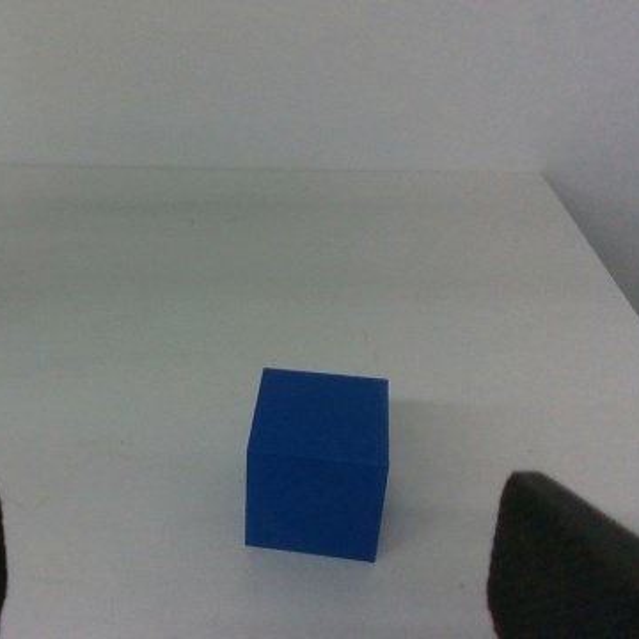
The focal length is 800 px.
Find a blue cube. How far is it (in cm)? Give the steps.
Pixel: (315, 464)
Edges: (309, 552), (325, 374)
Span in the image = sqrt((325 - 309)^2 + (552 - 374)^2) = 179 px
Actual span ≈ 6.8 cm
Distance = focal length * actual span / span in the image = 800 * 6.8 / 179 = 30.4 cm
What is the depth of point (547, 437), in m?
0.37
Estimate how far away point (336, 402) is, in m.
0.30
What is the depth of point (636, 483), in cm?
34.2
